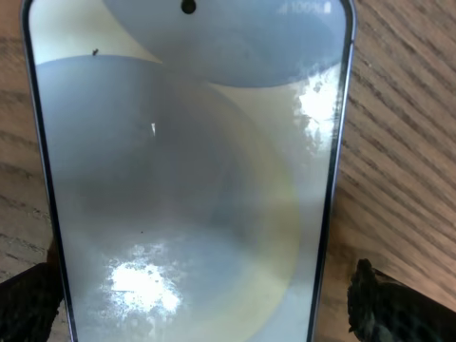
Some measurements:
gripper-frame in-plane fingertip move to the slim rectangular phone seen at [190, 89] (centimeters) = left 0.4, up 5.6
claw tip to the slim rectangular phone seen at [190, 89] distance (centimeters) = 5.7
